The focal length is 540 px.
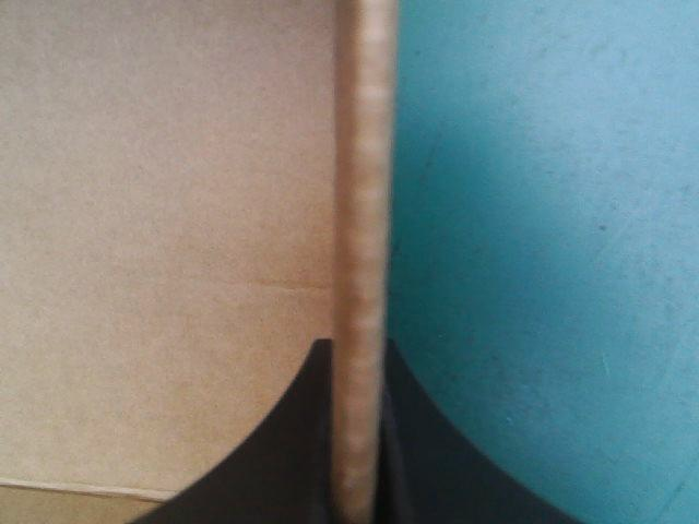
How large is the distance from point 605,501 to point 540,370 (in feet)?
0.190

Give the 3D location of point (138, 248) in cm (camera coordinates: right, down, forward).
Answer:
(-7.2, 0.4, 18.5)

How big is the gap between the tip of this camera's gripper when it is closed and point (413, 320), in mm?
135

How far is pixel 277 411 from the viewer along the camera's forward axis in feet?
0.289

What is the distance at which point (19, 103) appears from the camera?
18.2 centimetres

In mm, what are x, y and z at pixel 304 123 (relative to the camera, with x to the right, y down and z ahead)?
(-14, -35, 169)

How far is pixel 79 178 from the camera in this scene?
183 millimetres

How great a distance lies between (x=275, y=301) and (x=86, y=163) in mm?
78

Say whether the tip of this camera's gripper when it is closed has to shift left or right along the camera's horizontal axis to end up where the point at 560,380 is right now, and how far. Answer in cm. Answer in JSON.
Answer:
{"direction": "right", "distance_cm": 8.9}

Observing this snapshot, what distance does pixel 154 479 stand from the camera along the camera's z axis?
202mm

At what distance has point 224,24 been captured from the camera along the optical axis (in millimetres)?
168

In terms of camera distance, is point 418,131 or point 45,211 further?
point 418,131

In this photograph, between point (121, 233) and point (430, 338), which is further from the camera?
point (430, 338)

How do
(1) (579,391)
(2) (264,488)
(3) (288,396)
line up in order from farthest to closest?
(1) (579,391) > (3) (288,396) > (2) (264,488)

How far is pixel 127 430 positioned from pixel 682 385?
21.4 cm

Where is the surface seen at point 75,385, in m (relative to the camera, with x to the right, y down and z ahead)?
(-0.100, 0.055, 0.199)

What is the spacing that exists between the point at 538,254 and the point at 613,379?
0.058 m

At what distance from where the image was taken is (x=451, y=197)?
24.7cm

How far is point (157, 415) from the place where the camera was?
19.7 centimetres

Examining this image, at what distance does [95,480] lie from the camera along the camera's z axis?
20.7cm

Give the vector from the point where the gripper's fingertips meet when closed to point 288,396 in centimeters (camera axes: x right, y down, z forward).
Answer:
(-1.1, -0.5, -3.0)

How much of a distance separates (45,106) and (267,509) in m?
0.168

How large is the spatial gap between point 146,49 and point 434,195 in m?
0.136

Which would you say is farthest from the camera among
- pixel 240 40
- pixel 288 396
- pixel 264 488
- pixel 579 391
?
pixel 579 391

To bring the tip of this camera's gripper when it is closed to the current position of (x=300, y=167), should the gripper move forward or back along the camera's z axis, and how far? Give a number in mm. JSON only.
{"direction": "forward", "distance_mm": 50}

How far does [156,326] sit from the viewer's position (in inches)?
7.47

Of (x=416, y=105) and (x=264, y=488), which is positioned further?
(x=416, y=105)
